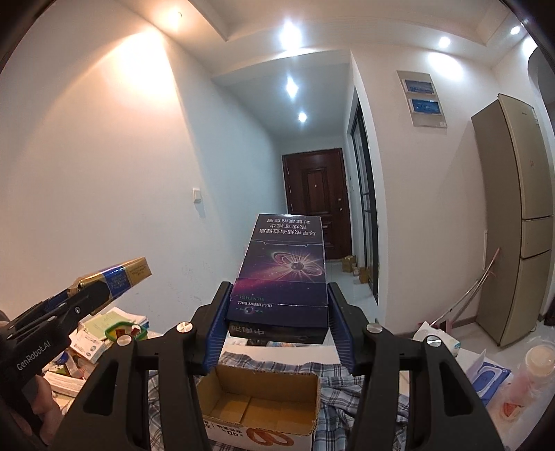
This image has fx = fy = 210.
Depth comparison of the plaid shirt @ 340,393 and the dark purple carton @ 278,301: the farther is the plaid shirt.
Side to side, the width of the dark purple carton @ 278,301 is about 4.8cm.
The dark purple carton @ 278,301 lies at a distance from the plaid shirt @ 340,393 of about 38.0cm.
